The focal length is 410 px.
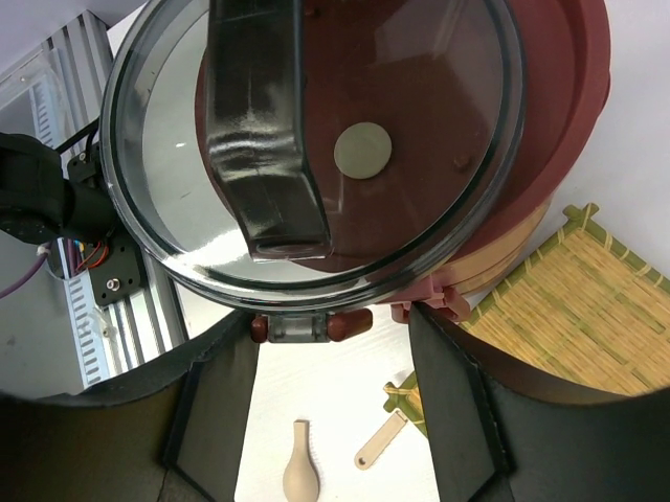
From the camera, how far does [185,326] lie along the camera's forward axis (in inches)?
17.06

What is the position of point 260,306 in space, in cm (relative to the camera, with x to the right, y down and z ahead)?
(-2.4, 1.6, 12.7)

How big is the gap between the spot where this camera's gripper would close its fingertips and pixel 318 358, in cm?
24.1

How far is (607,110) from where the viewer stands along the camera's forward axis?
1.087 feet

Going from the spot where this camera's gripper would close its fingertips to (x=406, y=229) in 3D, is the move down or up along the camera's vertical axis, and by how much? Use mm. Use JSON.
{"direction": "up", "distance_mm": 28}

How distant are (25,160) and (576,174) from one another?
47.5cm

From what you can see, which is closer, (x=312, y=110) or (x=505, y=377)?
(x=505, y=377)

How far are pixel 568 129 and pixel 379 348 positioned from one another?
270 millimetres

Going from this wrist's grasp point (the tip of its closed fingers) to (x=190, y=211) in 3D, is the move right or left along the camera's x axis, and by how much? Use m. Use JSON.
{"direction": "left", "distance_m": 0.050}

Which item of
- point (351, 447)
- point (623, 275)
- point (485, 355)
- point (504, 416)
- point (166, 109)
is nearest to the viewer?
point (504, 416)

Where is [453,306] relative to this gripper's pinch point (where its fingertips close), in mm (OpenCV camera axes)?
(55, 4, 40)

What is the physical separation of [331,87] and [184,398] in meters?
0.124

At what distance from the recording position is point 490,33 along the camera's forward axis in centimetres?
13.3

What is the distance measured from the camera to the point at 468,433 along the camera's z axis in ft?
0.273

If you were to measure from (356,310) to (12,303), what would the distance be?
0.578m

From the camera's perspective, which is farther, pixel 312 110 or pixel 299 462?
pixel 299 462

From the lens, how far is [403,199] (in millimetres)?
140

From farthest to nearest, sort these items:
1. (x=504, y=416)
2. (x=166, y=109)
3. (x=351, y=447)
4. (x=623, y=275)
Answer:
(x=351, y=447) > (x=623, y=275) > (x=166, y=109) > (x=504, y=416)

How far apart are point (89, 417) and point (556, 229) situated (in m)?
0.348

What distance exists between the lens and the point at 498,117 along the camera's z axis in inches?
5.00

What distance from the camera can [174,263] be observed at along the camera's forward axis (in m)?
0.134

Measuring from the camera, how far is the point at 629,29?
0.335 meters

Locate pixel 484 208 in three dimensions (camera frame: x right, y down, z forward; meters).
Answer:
(0.043, -0.014, 0.121)

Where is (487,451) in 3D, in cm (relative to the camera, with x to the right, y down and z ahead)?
(2.7, 3.5, 7.3)

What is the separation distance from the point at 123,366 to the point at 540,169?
0.464m

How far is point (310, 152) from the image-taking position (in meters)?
0.154
